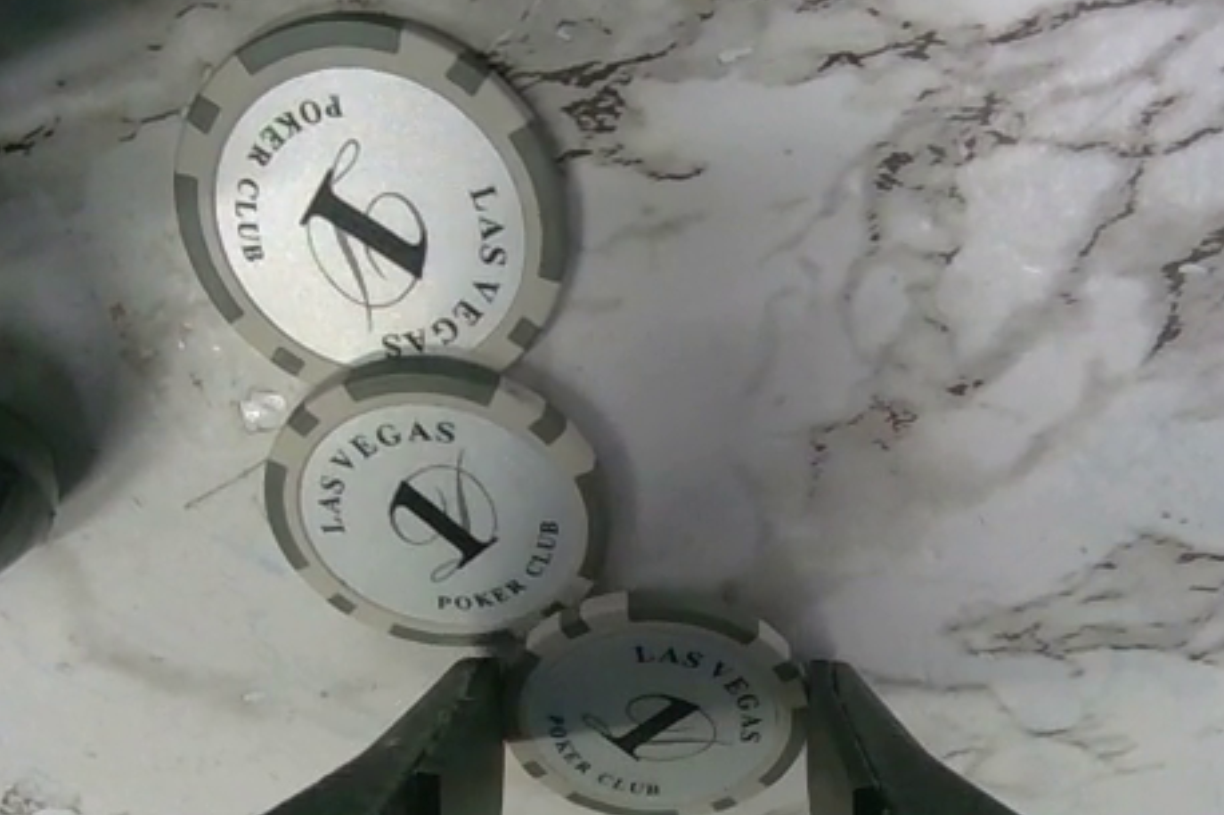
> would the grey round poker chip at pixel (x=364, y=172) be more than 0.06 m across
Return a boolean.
false
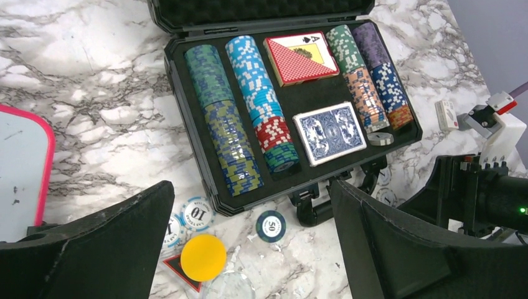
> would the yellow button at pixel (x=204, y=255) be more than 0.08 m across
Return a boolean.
false
